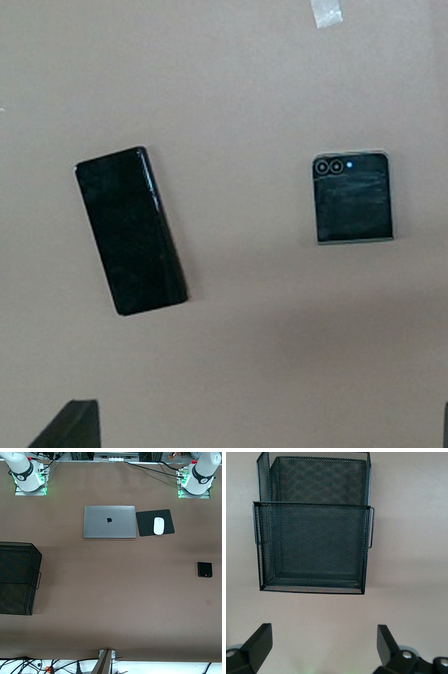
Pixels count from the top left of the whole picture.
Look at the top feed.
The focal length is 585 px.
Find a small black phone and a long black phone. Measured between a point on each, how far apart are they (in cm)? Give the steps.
Small black phone: pixel (352, 197), depth: about 54.6 cm
Long black phone: pixel (129, 230), depth: about 56.7 cm
Difference across the image: about 21.7 cm
Depth difference = 56.7 - 54.6 = 2.1 cm
Straight-line distance = sqrt(difference across the image^2 + depth difference^2) = sqrt(21.7^2 + 2.1^2) = 21.8 cm
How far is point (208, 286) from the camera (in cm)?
57.5
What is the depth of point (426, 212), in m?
0.548
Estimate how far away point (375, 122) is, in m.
0.540
